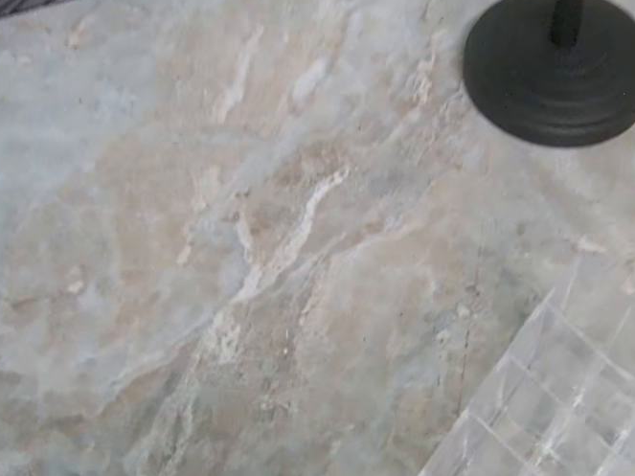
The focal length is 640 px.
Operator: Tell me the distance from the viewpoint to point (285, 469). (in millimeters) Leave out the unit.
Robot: 278
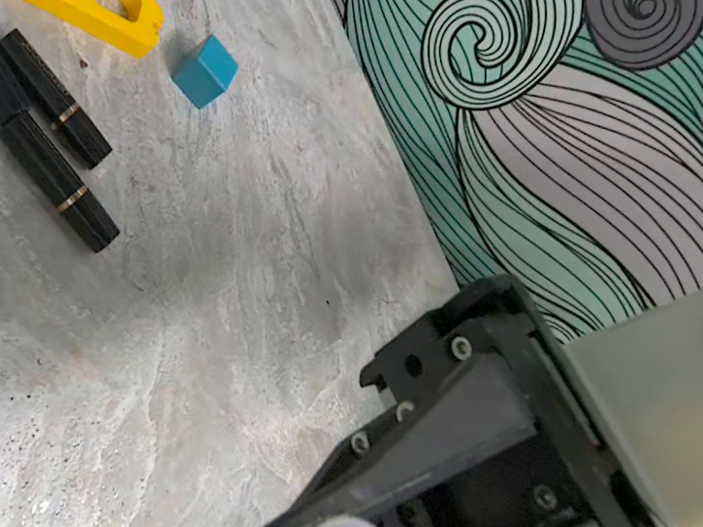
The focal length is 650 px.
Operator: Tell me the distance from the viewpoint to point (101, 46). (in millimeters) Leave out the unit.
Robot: 396
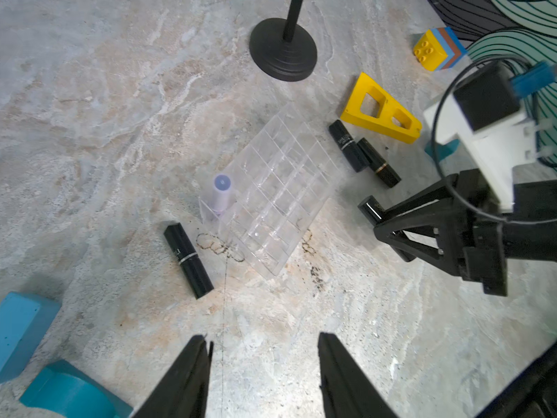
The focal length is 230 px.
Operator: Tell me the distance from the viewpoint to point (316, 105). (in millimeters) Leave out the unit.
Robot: 369
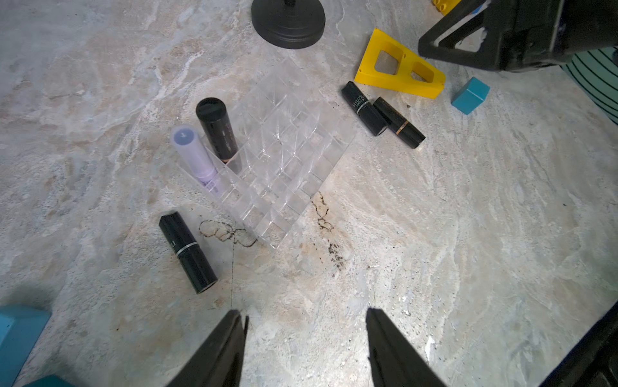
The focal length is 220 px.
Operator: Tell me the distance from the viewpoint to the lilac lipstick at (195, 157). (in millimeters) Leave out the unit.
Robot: 153
